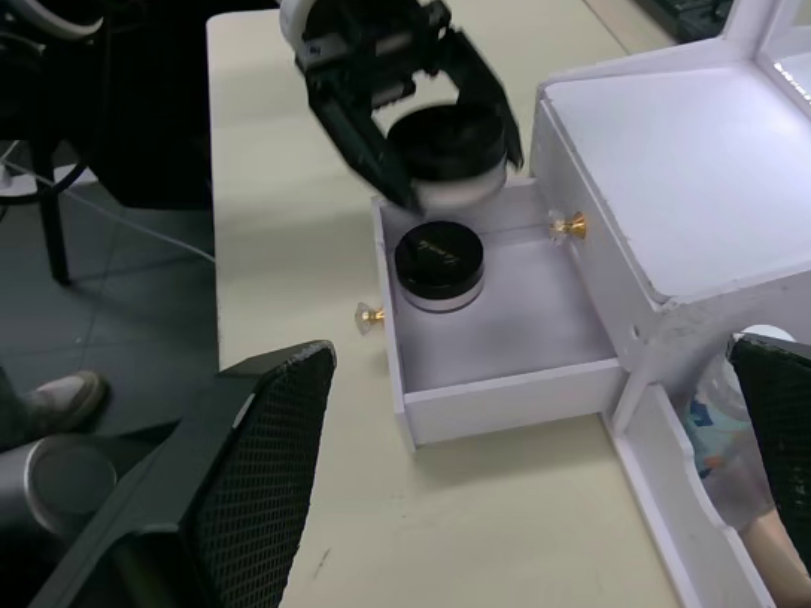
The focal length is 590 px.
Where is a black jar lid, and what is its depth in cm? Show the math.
Location: (439, 258)
Opposite edges: (395, 260), (482, 260)
Apparent size = 482 - 395 = 87 px
Real size ≈ 5.0 cm
Distance = focal length · real size / apparent size = 590 · 5.0 / 87 = 33.9 cm
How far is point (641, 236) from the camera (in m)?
0.250
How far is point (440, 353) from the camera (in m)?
0.338
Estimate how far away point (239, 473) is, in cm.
6.5
